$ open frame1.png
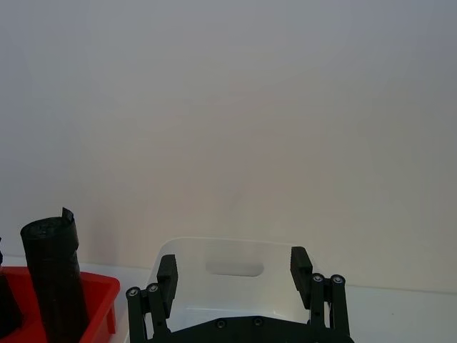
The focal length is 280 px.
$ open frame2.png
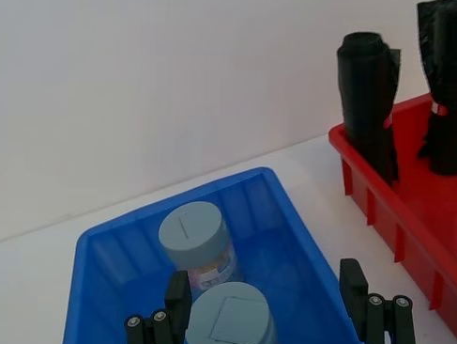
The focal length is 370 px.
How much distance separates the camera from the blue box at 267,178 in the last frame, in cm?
32.2
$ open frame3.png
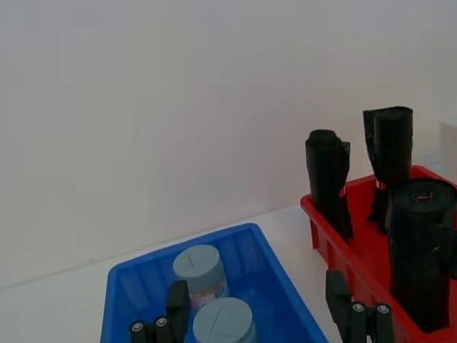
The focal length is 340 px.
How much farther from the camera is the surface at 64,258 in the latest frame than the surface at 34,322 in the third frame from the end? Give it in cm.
14.0
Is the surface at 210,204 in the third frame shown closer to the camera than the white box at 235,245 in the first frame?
No.
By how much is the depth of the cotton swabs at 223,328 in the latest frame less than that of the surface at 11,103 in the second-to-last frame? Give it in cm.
10.8
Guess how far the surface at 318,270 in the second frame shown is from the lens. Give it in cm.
23.8
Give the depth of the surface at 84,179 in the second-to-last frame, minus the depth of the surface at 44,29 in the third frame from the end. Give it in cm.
10.3
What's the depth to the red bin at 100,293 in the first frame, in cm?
35.0
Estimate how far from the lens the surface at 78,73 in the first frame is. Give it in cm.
35.1
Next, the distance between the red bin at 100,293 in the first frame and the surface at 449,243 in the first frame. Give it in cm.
51.4
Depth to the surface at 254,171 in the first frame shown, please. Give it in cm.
39.6
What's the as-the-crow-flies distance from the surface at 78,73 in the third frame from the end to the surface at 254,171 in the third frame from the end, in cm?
26.0
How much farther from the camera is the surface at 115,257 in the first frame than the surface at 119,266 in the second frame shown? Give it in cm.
12.5
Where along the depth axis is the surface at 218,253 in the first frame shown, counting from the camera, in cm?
37.9
